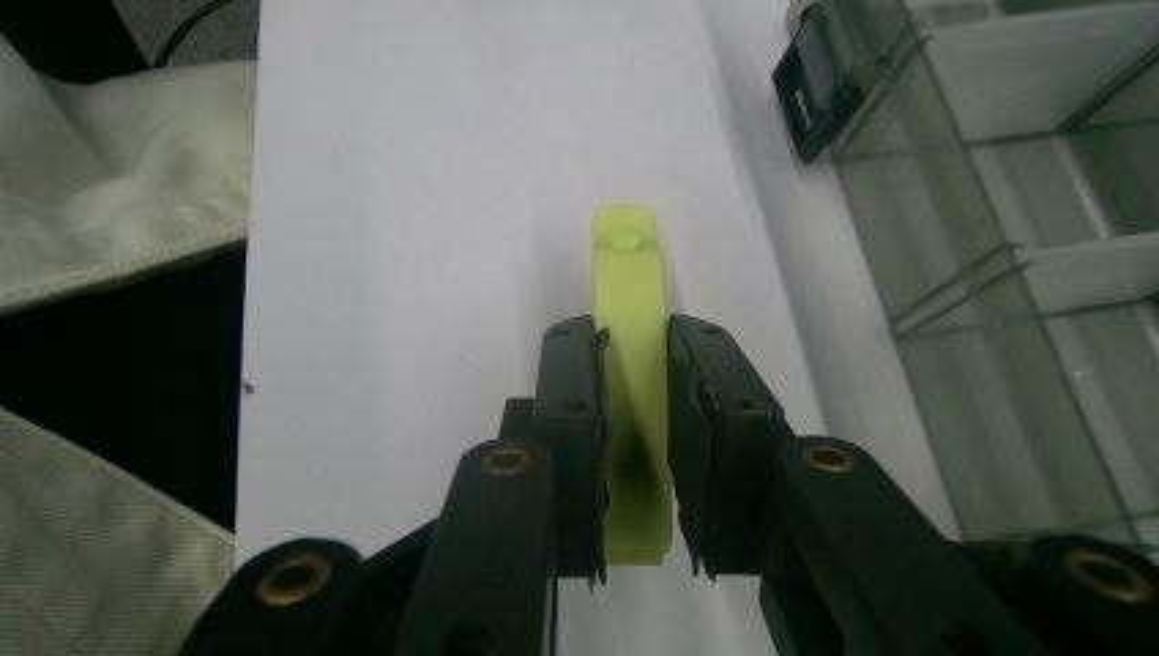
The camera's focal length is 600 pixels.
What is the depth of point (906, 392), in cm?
13.5
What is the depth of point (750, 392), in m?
0.076
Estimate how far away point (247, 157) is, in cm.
21.6
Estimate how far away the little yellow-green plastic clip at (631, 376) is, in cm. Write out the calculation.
Real span ~ 5.7 cm
Edges: (627, 205), (637, 563)
Span in pixels = sqrt((637 - 627)**2 + (563 - 205)**2) = 358 px
Distance from the camera = focal length * real span / span in pixels = 600 * 5.7 / 358 = 9.6 cm
